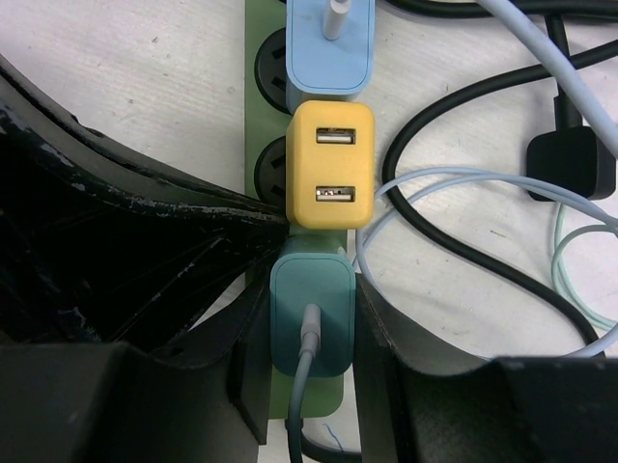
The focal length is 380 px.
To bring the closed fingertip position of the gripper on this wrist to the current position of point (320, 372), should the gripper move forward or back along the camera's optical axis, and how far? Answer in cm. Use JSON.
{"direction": "back", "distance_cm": 2.6}

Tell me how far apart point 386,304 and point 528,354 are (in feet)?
0.246

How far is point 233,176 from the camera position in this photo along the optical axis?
0.189 meters

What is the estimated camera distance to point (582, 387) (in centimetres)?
3.2

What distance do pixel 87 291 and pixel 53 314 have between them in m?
0.015

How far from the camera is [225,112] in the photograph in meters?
0.186

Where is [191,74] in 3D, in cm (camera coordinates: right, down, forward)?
(-6.1, -7.9, 18.2)

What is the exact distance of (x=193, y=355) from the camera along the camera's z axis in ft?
0.234

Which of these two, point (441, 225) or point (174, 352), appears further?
point (441, 225)

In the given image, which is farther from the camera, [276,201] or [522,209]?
[522,209]

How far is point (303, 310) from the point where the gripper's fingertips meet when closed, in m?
0.027

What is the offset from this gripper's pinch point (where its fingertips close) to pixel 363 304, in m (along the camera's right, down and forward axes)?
(0.015, 0.002, -0.037)

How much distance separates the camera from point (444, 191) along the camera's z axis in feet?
0.653

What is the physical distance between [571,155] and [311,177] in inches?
5.75

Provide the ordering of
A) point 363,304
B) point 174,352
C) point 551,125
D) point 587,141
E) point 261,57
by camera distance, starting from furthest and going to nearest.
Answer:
point 551,125 → point 587,141 → point 261,57 → point 363,304 → point 174,352

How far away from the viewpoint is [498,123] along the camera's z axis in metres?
0.199

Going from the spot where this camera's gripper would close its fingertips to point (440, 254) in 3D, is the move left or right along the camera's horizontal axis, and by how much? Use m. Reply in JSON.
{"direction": "right", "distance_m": 0.067}

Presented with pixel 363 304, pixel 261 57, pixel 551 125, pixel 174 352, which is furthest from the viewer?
pixel 551 125

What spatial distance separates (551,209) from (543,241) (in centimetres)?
1.8

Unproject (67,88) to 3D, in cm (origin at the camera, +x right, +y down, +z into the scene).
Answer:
(-11.8, -7.1, 17.8)

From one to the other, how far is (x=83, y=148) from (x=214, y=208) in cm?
4.2

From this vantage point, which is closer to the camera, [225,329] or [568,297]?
[225,329]

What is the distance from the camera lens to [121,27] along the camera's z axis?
17.7 centimetres

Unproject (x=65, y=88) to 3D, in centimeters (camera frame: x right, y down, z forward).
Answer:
(-11.9, -7.1, 17.8)

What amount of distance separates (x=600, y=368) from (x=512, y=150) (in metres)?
0.195

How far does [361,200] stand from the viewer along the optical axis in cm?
12.1

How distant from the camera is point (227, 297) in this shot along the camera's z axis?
0.184m
